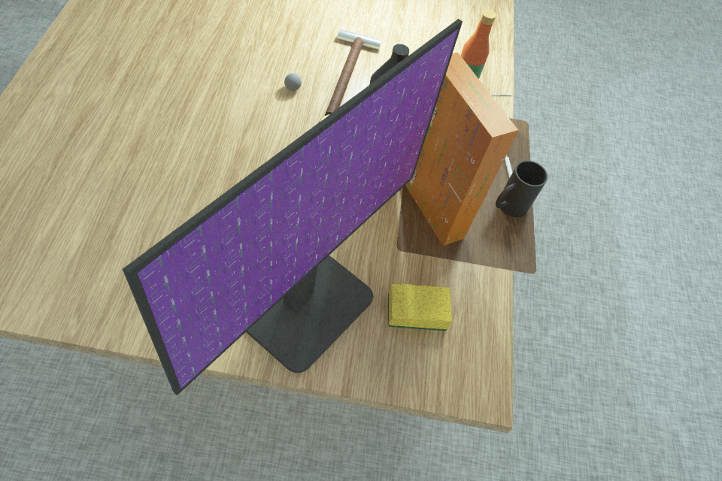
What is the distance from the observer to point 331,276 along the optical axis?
43.85 inches

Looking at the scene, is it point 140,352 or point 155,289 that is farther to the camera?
point 140,352

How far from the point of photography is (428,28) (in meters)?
1.580

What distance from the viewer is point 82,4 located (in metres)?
1.453

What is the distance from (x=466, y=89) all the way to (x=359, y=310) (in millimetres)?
432

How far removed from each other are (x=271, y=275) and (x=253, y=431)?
84.4 cm

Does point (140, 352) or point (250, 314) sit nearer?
point (250, 314)

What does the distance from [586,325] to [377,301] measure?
1004 mm

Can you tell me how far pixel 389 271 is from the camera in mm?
1148

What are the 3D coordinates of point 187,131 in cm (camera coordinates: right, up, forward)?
(-37.6, 23.7, 127.6)

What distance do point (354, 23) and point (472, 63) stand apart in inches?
15.13

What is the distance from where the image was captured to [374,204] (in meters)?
1.017

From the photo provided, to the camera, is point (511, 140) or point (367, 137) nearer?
point (367, 137)

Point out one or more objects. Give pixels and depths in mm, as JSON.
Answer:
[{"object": "ball", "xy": [292, 82], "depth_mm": 1353}, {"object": "mug", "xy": [522, 192], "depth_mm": 1194}]

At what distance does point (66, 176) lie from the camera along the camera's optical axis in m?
1.171

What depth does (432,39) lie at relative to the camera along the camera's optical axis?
0.788 metres

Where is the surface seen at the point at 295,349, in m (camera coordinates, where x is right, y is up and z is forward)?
(-0.115, -0.191, 1.024)

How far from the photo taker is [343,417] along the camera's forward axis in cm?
158.3
